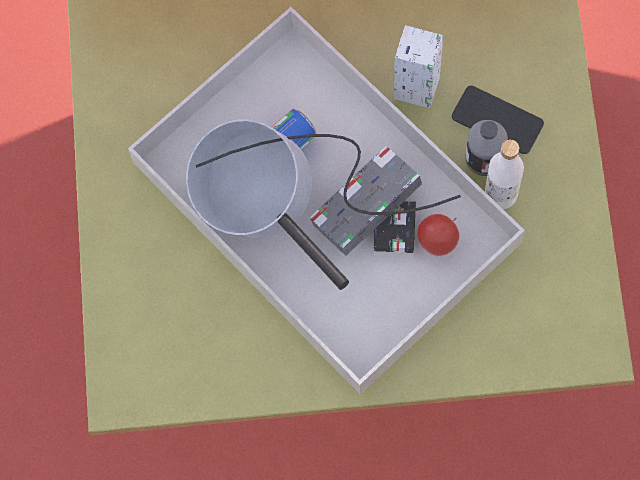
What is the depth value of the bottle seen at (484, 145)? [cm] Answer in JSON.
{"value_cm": 305}
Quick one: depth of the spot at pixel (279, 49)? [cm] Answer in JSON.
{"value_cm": 324}
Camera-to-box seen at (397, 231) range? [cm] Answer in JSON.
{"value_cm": 310}
